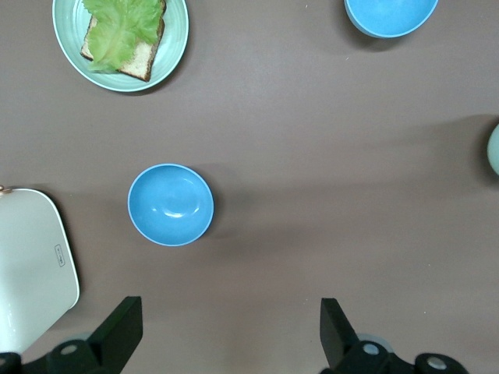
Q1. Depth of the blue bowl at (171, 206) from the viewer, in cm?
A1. 50.9

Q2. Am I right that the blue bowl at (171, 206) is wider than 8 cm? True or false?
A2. True.

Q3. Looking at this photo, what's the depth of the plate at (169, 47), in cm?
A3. 46.7

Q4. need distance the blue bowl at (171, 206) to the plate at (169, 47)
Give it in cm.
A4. 25.2

